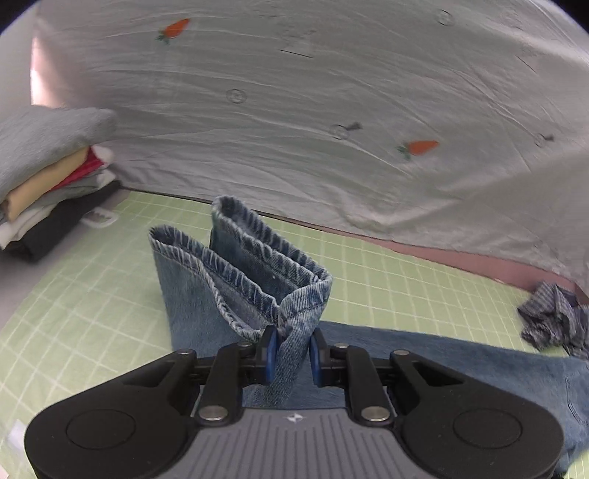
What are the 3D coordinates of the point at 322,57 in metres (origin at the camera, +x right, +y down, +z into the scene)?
(0.045, -0.331, 0.336)

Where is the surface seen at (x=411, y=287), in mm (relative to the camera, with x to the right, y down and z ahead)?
(202, 32, 440)

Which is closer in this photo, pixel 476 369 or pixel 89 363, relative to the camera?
pixel 89 363

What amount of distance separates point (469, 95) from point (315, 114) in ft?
0.898

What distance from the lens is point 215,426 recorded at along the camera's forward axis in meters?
0.055

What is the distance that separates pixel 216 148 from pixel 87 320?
1.238 feet

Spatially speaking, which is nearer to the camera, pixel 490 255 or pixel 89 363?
pixel 89 363

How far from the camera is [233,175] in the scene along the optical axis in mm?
500

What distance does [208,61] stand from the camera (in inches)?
13.91

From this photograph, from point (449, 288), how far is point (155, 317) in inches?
19.34

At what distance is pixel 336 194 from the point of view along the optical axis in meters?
0.496

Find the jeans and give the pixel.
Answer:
[235,294]

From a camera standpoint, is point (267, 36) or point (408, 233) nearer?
point (267, 36)

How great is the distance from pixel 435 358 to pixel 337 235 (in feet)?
0.957

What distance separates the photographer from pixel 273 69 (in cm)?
36.1

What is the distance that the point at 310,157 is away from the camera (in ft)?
1.530

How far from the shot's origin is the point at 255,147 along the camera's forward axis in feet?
1.539

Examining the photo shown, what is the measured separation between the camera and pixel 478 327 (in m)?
0.393
